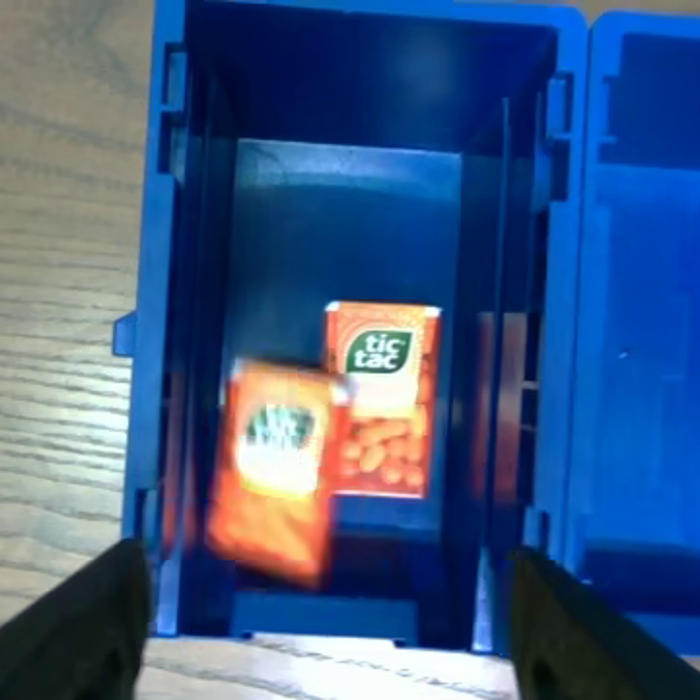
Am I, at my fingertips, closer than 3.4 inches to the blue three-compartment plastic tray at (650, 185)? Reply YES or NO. NO
